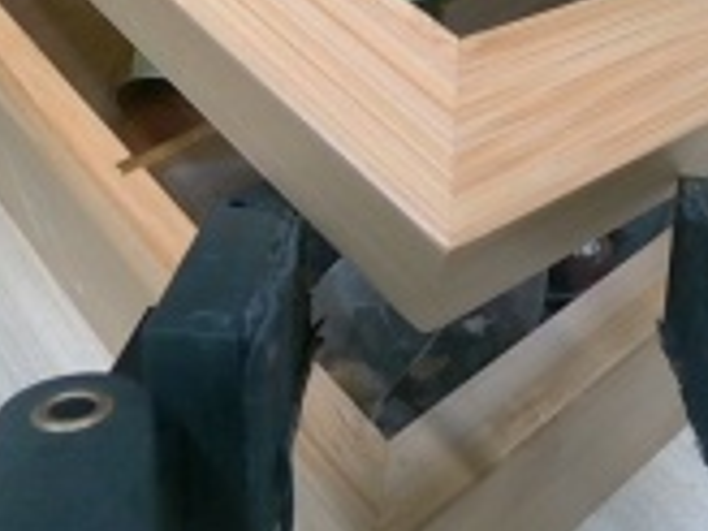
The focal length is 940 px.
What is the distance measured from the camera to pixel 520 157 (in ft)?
0.293

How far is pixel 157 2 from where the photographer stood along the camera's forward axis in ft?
0.347

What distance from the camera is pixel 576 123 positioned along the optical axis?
0.094 m

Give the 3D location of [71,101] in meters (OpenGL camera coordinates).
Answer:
(-0.052, 0.030, -0.173)

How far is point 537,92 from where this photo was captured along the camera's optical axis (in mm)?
96

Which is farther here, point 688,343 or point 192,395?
point 688,343

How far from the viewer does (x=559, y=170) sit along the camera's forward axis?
89 mm

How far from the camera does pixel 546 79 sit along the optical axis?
98 mm

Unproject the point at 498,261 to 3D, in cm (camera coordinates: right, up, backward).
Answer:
(1.4, 0.1, -8.7)

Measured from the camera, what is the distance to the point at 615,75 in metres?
0.103

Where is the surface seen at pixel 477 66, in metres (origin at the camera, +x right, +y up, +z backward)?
(0.013, 0.021, -0.098)

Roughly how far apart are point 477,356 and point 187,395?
8.4cm

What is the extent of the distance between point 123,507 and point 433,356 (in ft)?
0.305

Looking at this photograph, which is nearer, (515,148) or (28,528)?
(28,528)

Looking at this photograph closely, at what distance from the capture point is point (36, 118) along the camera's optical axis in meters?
0.172

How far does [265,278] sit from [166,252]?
69mm

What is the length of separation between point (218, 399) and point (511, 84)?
0.153 ft

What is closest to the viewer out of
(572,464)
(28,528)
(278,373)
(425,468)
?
(28,528)

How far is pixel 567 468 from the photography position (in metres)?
0.157

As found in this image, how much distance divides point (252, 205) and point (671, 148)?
0.143ft

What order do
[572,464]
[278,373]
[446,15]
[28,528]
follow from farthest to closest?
[446,15] > [572,464] > [278,373] > [28,528]

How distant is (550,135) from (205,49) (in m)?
0.037
